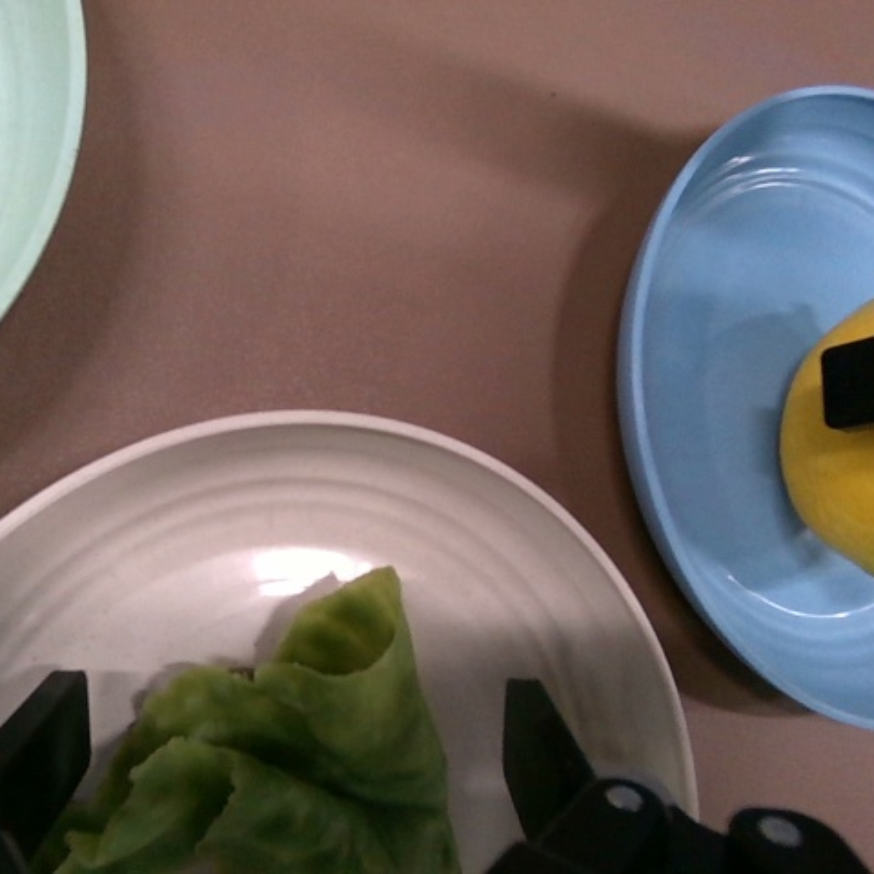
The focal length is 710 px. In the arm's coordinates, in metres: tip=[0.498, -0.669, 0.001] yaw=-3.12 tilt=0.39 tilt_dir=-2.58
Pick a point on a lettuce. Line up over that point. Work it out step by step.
Lettuce: pixel (303, 774)
Spot straight below the gripper: (298, 711)
Error right in the picture ~ -0.005 m
Error up in the picture ~ -0.007 m
Picture right, in the arm's axes = (cos(yaw), sin(yaw)) = (cos(-3.12), sin(-3.12)) = (-1.000, -0.022)
Picture up, in the arm's axes = (-sin(yaw), cos(yaw)) = (0.022, -1.000)
Move = error right * picture right + error up * picture up = -0.005 * (-1.000, -0.022) + (-0.007) * (0.022, -1.000) = (0.005, 0.007) m
New position = tip + move = (0.498, -0.669) + (0.005, 0.007) = (0.503, -0.662) m
Distance to move = sqrt(0.005**2 + 0.007**2) = 0.009 m
Already lined up (within 0.02 m)? 0.009 < 0.02, so yes
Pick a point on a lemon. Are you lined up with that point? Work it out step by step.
Lemon: pixel (845, 492)
Spot straight below the gripper: (298, 711)
Error right in the picture ~ 0.148 m
Error up in the picture ~ 0.050 m
Picture right, in the arm's axes = (cos(yaw), sin(yaw)) = (cos(-3.12), sin(-3.12)) = (-1.000, -0.022)
Picture up, in the arm's axes = (-sin(yaw), cos(yaw)) = (0.022, -1.000)
Move = error right * picture right + error up * picture up = 0.148 * (-1.000, -0.022) + 0.050 * (0.022, -1.000) = (-0.147, -0.053) m
New position = tip + move = (0.498, -0.669) + (-0.147, -0.053) = (0.351, -0.722) m
Distance to move = sqrt((-0.147)**2 + (-0.053)**2) = 0.156 m
Lined up (within 0.02 m)? 0.156 >= 0.02, so no
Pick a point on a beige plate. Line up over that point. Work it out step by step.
Beige plate: pixel (303, 483)
Spot straight below the gripper: (298, 711)
Error right in the picture ~ 0.000 m
Error up in the picture ~ 0.054 m
Picture right, in the arm's axes = (cos(yaw), sin(yaw)) = (cos(-3.12), sin(-3.12)) = (-1.000, -0.022)
Picture up, in the arm's axes = (-sin(yaw), cos(yaw)) = (0.022, -1.000)
Move = error right * picture right + error up * picture up = 0.000 * (-1.000, -0.022) + 0.054 * (0.022, -1.000) = (0.001, -0.054) m
New position = tip + move = (0.498, -0.669) + (0.001, -0.054) = (0.499, -0.723) m
Distance to move = sqrt(0.001**2 + (-0.054)**2) = 0.054 m
Already lined up (within 0.02 m)? 0.054 >= 0.02, so no
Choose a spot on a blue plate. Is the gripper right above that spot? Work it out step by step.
Blue plate: pixel (721, 363)
Spot straight below the gripper: (298, 711)
Error right in the picture ~ 0.139 m
Error up in the picture ~ 0.092 m
Picture right, in the arm's axes = (cos(yaw), sin(yaw)) = (cos(-3.12), sin(-3.12)) = (-1.000, -0.022)
Picture up, in the arm's axes = (-sin(yaw), cos(yaw)) = (0.022, -1.000)
Move = error right * picture right + error up * picture up = 0.139 * (-1.000, -0.022) + 0.092 * (0.022, -1.000) = (-0.137, -0.095) m
New position = tip + move = (0.498, -0.669) + (-0.137, -0.095) = (0.361, -0.764) m
Distance to move = sqrt((-0.137)**2 + (-0.095)**2) = 0.167 m
Lined up (within 0.02 m)? 0.167 >= 0.02, so no
